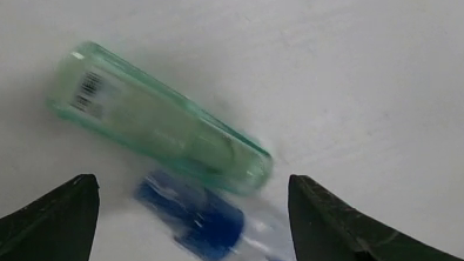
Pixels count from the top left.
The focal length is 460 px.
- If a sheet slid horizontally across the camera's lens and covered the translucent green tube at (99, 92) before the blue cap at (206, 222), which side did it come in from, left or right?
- Left
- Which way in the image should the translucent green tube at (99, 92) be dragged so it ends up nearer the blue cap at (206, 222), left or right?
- Right
